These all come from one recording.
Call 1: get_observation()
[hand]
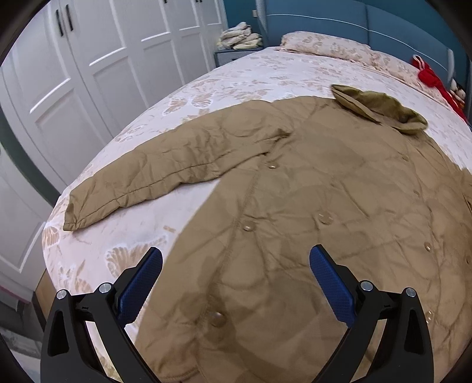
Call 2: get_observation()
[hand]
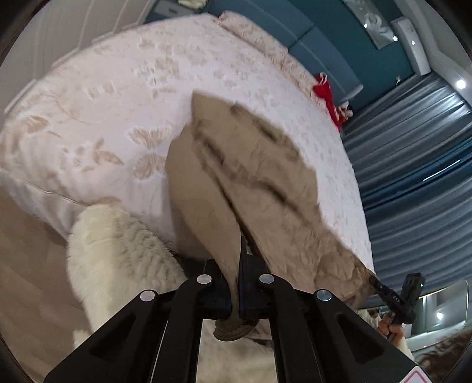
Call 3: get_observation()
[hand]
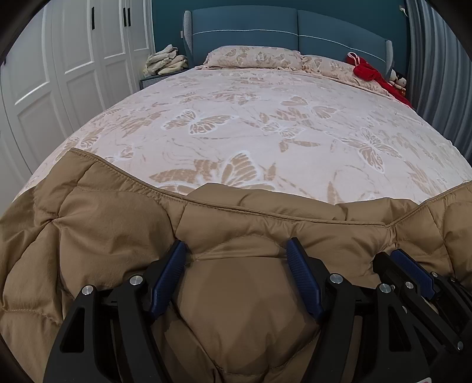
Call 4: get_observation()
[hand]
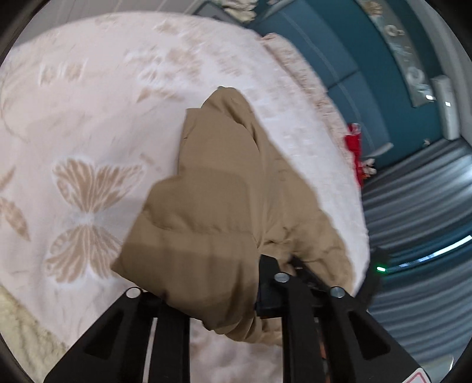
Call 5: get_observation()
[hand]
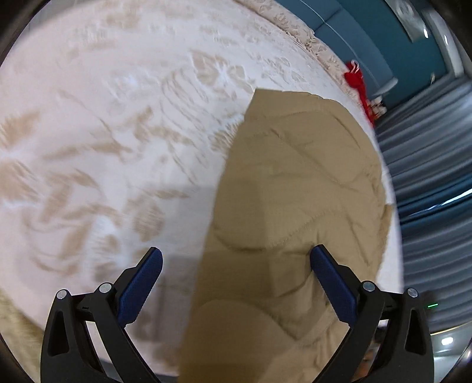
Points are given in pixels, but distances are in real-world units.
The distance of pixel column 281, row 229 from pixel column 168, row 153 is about thirteen centimetres.
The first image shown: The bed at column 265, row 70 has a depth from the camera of fifty-nine centimetres.
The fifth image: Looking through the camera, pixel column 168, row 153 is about sixteen centimetres away.
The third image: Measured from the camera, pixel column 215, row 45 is one hundred ten centimetres away.
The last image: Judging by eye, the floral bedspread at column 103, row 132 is thirteen centimetres from the camera.
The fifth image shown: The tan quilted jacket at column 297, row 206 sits eleven centimetres from the camera.
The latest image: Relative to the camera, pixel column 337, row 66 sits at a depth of ninety-nine centimetres.
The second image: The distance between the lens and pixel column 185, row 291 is seven centimetres.
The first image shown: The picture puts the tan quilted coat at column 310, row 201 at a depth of nineteen centimetres.
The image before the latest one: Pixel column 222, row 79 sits thirty-five centimetres from the camera.
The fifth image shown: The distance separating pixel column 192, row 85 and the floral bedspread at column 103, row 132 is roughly fourteen centimetres.
